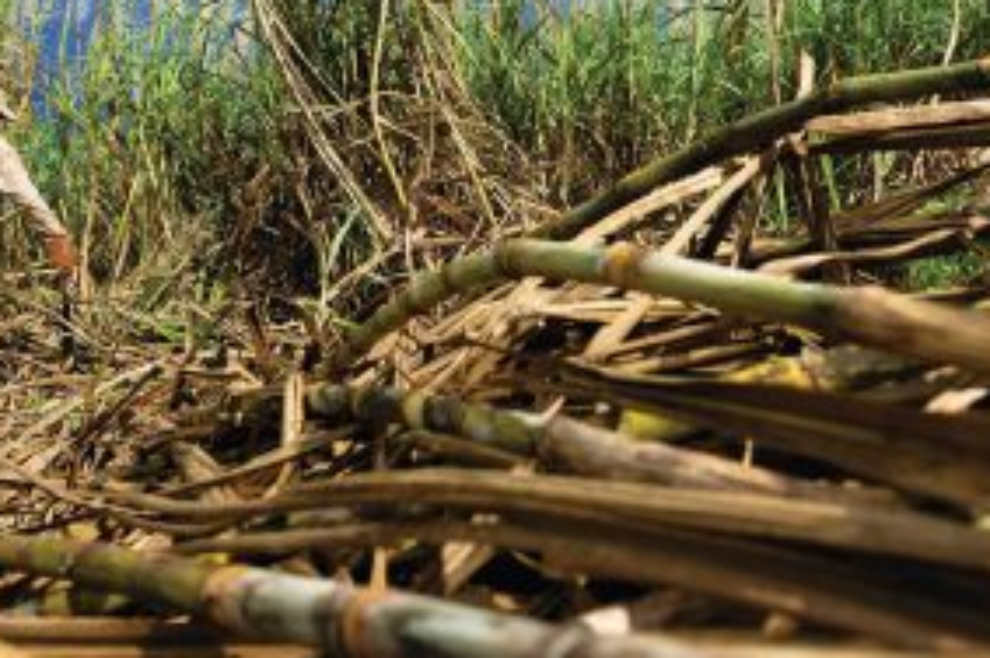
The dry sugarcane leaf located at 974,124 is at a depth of 323.8 cm.
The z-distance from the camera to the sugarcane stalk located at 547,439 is 275.2 cm.
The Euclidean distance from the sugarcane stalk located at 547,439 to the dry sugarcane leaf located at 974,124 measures 100.5 cm.
